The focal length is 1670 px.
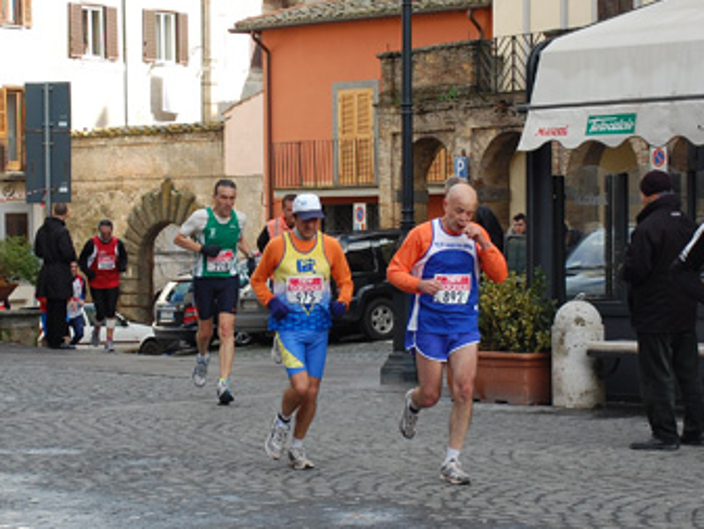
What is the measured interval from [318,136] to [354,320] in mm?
15741

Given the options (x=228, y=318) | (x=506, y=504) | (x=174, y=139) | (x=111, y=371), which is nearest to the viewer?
(x=506, y=504)

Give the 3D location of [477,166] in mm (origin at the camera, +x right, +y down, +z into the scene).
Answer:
(2528, -1984, 33994)

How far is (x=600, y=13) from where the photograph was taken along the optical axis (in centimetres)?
3284

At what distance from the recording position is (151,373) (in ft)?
57.7

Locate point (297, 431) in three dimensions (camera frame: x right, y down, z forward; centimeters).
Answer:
(-34, 103, 1035)

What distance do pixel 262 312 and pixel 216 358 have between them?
15.8 ft

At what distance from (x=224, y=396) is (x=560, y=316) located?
9.36ft

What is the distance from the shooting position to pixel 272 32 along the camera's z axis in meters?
43.8

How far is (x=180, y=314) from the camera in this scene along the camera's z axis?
28089mm

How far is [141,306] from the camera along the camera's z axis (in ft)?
145

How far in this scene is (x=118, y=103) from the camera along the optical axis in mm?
50077

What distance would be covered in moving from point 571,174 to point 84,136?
29989mm

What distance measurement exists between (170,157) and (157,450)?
32341 millimetres

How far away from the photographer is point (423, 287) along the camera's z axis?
9.79m

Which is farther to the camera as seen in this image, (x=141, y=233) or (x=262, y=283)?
(x=141, y=233)

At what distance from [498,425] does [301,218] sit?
3.06 metres

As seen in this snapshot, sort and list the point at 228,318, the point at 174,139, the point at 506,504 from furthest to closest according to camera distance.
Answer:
1. the point at 174,139
2. the point at 228,318
3. the point at 506,504

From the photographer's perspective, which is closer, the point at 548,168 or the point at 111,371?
the point at 548,168

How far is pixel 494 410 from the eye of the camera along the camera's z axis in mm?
13821

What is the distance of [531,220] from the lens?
15.2 metres

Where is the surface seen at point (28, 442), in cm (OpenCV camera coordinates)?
(-226, 124, 1157)

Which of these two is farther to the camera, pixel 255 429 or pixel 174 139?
pixel 174 139
